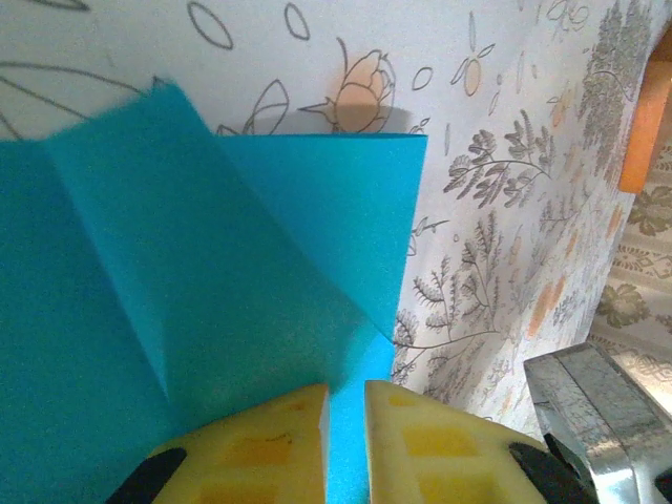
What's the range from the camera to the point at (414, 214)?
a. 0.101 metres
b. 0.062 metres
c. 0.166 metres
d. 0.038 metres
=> a
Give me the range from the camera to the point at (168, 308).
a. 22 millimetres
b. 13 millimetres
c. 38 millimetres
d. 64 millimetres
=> d
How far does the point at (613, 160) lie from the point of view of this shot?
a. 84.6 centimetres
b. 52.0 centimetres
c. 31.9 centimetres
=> c
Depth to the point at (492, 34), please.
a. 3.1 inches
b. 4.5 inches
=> b
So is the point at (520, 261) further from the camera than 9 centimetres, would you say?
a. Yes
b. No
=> a
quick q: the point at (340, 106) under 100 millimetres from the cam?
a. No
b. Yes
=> b
